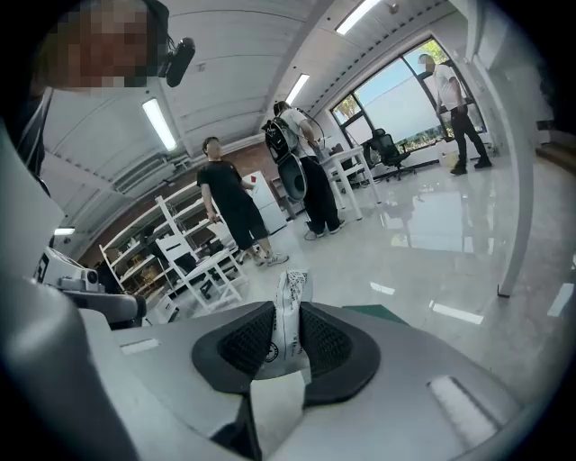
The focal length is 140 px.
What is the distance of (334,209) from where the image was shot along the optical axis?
1.374 m

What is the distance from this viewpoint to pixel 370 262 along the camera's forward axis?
29.81 inches

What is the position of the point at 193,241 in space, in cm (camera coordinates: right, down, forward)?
(-220.8, 16.7, 276.4)

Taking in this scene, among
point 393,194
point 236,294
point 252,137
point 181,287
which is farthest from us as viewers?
point 252,137

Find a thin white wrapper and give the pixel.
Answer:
[290, 311]

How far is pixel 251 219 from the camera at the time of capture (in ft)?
4.980

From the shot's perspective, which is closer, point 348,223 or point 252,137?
point 348,223

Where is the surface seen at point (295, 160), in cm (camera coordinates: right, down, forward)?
(6.2, -65.7, 112.2)

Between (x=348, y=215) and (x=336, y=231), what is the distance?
0.484 meters

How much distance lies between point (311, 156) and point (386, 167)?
2.811 m

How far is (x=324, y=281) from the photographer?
2.729ft

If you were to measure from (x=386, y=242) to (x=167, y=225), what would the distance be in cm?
357.2

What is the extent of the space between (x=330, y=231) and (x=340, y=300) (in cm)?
94.3

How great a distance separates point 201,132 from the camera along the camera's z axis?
86.56 inches

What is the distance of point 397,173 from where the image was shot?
2.248 metres

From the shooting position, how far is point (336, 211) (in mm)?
1391

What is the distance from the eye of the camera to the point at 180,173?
2612 millimetres
